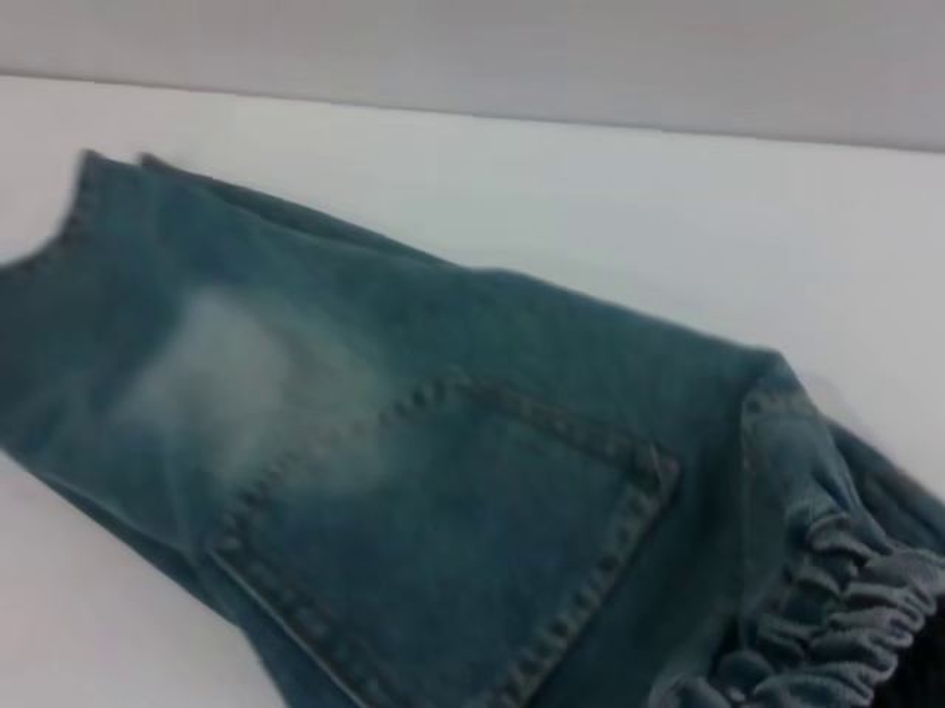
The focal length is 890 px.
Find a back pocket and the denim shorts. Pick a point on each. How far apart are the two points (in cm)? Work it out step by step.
Back pocket: pixel (437, 545), depth ≈ 32.5 cm
Denim shorts: pixel (458, 487), depth ≈ 33.4 cm
Offset in the image plane ≈ 2.1 cm
Depth offset = 33.4 − 32.5 = 0.9 cm
Total distance = √(offset in the image plane² + depth offset²) = √(2.1² + 0.9²) = 2.3 cm
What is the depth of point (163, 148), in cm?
50.6
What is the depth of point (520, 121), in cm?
42.1
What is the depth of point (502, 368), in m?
0.35
